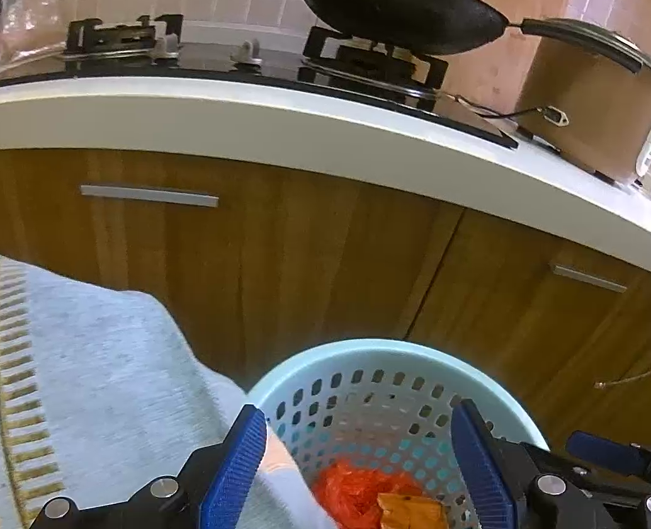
In this image, the depth of the surface at (374,116) is roughly 32.4 centimeters.
The real-world distance between the surface at (554,270) and the cloth near (108,369) is approximately 43.3 centimeters.
For the surface at (554,270) versus the cloth near (108,369), the deeper object is the surface at (554,270).
The distance from the surface at (374,116) to the surface at (153,491) is 32.3 centimeters.
The distance between the camera and the surface at (328,289) comes out to 40.9 centimeters.
